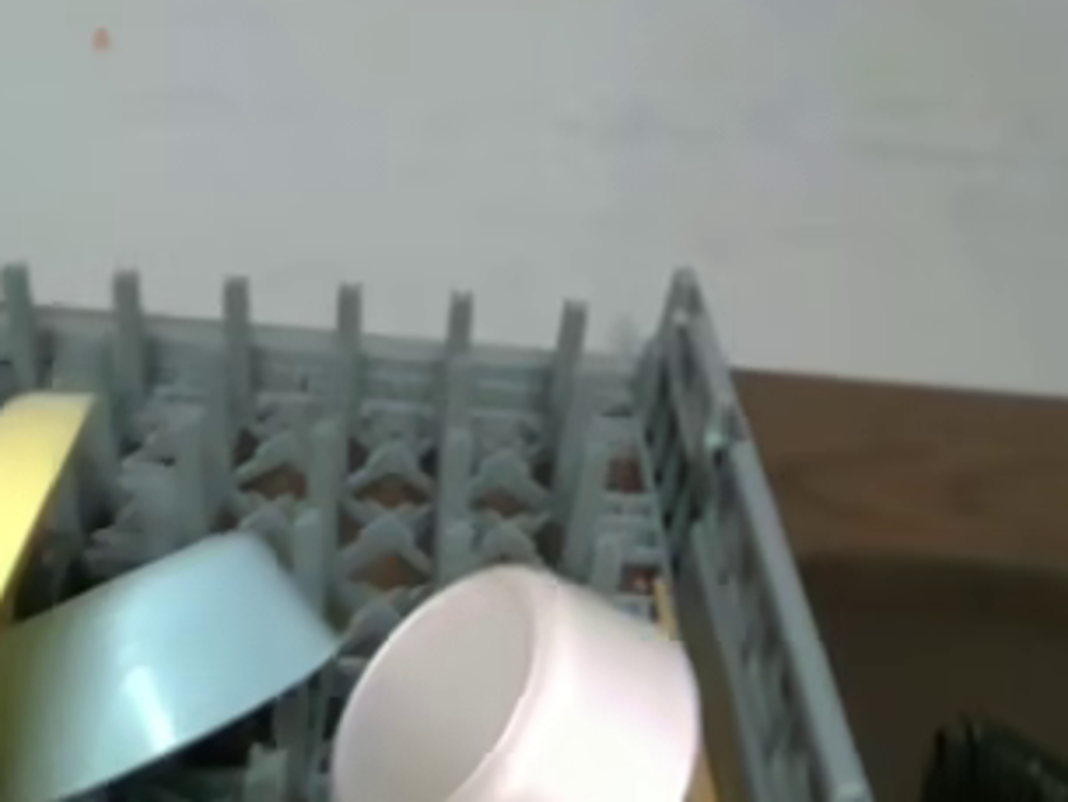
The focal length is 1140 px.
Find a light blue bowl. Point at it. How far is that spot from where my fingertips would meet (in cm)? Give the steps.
Where the fingertips would meet: pixel (385, 779), depth ≈ 9.5 cm
Light blue bowl: pixel (166, 653), depth ≈ 31.8 cm
Forward = object depth - fingertip depth = 31.8 - 9.5 = 22.3 cm
Right of the fingertips ≈ -6.3 cm
Down from the fingertips ≈ 4.3 cm
Total distance = √(forward² + right² + down²) = √(22.3² + (-6.3)² + 4.3²) = 23.6 cm
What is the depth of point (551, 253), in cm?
63.3
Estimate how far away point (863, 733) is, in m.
0.443
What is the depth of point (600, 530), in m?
0.515
